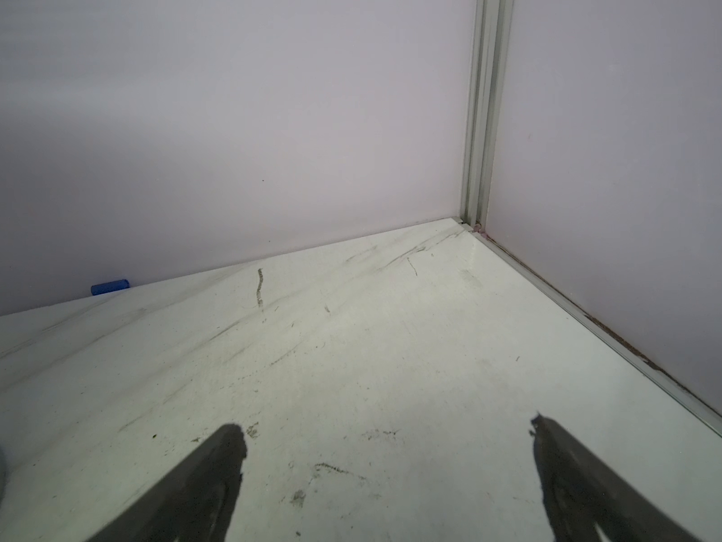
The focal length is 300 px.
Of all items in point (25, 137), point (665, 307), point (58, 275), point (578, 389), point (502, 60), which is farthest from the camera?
point (58, 275)

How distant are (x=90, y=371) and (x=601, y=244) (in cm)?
49.0

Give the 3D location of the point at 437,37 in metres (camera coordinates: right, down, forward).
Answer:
(0.096, -0.270, 0.361)

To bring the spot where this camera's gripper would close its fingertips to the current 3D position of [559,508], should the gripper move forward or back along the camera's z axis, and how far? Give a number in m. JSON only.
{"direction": "back", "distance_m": 0.017}

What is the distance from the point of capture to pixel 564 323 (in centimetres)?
26.3

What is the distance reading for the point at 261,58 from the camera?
1.082 ft

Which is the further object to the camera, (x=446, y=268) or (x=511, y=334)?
(x=446, y=268)

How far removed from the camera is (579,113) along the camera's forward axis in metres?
0.288

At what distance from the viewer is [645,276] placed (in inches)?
10.30

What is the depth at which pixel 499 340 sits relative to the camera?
257 mm

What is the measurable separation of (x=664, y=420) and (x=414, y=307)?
0.642ft

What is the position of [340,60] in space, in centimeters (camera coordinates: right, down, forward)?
(-2.3, -22.8, 34.8)

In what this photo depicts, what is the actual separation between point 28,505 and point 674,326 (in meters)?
0.482

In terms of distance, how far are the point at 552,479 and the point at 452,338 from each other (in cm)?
18.7

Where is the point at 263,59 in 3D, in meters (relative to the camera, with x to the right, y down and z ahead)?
(-0.103, -0.214, 0.331)

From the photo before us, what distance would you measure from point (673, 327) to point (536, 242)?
0.163 metres

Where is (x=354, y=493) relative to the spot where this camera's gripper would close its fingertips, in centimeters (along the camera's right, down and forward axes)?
(-0.9, 7.3, 8.5)

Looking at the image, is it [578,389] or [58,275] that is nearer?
[578,389]

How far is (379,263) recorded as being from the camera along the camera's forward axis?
14.54 inches

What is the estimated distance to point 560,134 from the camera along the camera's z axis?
313 millimetres

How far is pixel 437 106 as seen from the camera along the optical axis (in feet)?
1.318

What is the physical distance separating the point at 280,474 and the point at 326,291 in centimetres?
17.0

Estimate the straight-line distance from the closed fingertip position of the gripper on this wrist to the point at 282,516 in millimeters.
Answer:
124

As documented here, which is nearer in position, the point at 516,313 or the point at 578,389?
the point at 578,389

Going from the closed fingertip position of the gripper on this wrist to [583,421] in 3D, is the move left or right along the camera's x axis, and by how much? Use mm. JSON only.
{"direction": "right", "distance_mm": 144}

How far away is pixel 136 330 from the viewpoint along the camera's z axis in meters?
0.315

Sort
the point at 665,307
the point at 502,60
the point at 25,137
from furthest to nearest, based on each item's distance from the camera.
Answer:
the point at 502,60, the point at 25,137, the point at 665,307
